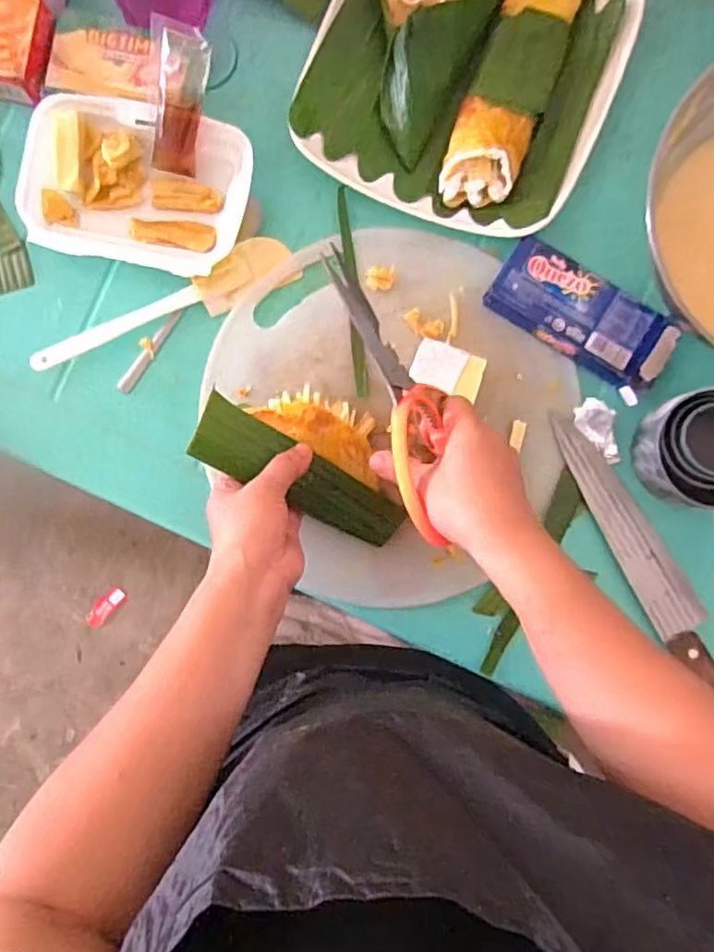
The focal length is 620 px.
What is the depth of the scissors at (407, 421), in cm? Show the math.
Opposite edges: (336, 248), (436, 545)
Actual size across the view ≈ 20.8 cm
Size in pixels = sqrt((436 - 336)^2 + (545 - 248)^2) = 313 px
Depth = focal length * actual size / size in pixels = 620 * 20.8 / 313 = 41.2 cm
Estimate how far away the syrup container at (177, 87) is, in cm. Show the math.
Opposite edges: (181, 24), (182, 176)
Actual size across the view ≈ 12.0 cm
Size in pixels = sqrt((182 - 181)^2 + (176 - 24)^2) = 152 px
Depth = focal length * actual size / size in pixels = 620 * 12.0 / 152 = 48.9 cm
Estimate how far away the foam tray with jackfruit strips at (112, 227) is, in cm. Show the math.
Opposite edges: (21, 159), (248, 203)
Actual size across the view ≈ 19.0 cm
Size in pixels = sqrt((248 - 21)^2 + (203 - 159)^2) = 231 px
Depth = focal length * actual size / size in pixels = 620 * 19.0 / 231 = 51.0 cm
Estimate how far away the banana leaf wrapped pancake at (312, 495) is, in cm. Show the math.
Opposite edges: (200, 422), (391, 539)
Actual size across the view ≈ 17.5 cm
Size in pixels = sqrt((391 - 200)^2 + (539 - 422)^2) = 224 px
Depth = focal length * actual size / size in pixels = 620 * 17.5 / 224 = 48.4 cm
